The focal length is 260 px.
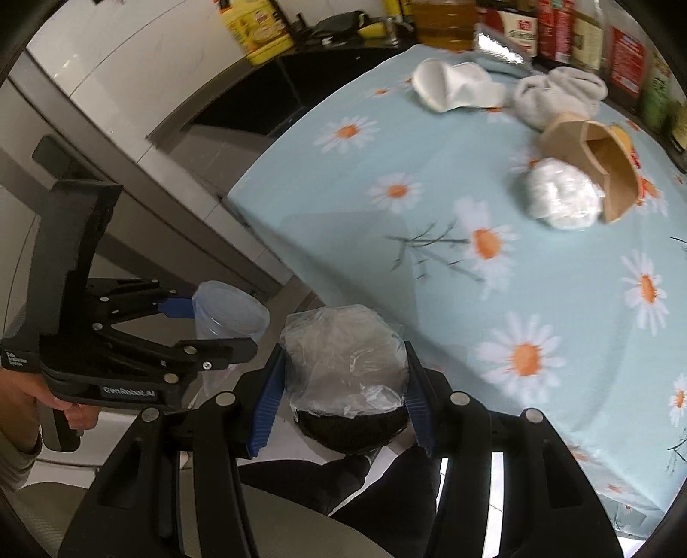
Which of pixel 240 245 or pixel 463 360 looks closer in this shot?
pixel 463 360

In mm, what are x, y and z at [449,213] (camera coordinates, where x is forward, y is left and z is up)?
(164, -74, 48)

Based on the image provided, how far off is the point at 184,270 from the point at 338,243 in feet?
2.64

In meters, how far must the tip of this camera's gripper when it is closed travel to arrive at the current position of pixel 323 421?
0.44

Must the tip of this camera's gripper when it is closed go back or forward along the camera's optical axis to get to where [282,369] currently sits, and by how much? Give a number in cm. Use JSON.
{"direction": "back", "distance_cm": 2.2}

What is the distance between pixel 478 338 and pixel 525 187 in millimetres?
122

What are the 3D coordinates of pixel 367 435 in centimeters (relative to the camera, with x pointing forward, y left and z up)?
(45.7, -5.3, -29.5)

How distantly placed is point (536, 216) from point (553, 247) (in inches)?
0.96

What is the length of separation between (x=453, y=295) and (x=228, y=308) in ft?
0.48

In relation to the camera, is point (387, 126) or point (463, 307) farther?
point (387, 126)

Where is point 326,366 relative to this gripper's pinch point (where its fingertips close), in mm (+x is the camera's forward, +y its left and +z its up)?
(-31, 6, 5)

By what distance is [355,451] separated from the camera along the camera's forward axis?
0.41m

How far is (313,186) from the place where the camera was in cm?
21.3

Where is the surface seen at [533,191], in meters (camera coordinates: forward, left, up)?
(0.128, -0.123, 0.060)

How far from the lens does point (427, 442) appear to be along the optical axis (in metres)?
0.07

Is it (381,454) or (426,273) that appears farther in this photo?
(381,454)

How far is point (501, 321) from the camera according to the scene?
5.05 inches

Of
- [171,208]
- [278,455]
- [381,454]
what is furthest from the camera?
[278,455]

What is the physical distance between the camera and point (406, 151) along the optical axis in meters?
0.20

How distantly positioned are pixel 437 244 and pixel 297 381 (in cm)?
11.7

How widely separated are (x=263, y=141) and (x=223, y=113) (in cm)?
39.4

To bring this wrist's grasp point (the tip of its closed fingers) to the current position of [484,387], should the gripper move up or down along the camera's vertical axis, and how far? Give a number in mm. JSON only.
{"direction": "down", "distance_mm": 21}

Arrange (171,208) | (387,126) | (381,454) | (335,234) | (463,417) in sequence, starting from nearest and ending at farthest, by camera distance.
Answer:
(463,417), (335,234), (387,126), (171,208), (381,454)

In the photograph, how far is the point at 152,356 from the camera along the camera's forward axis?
0.11 meters

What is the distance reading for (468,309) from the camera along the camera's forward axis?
0.14 metres

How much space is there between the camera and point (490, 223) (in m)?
0.15

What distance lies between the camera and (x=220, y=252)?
0.86 m
